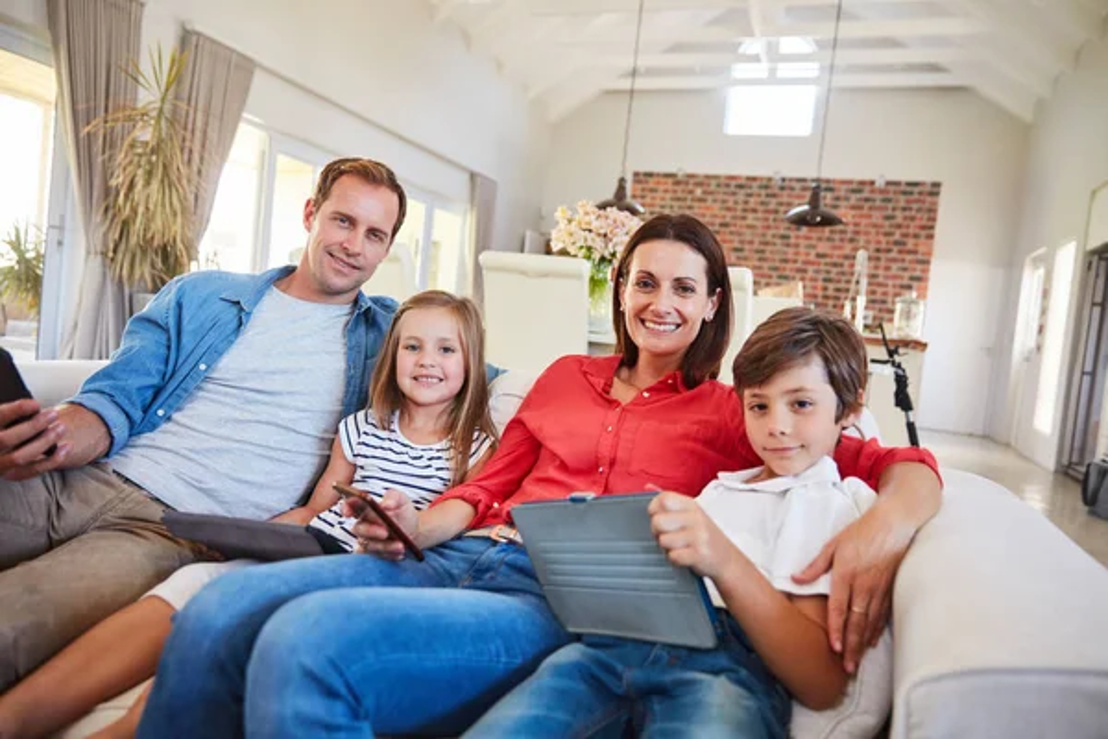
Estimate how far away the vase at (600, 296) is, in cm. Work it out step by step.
Opposite edges: (601, 261), (600, 341)
Real span ≈ 39.2 cm
Span in the image = √((601 − 600)² + (341 − 261)²) = 80 px
Focal length ≈ 810 px
Depth = focal length × real span ÷ span in the image = 810 × 39.2 ÷ 80 = 396.9 cm
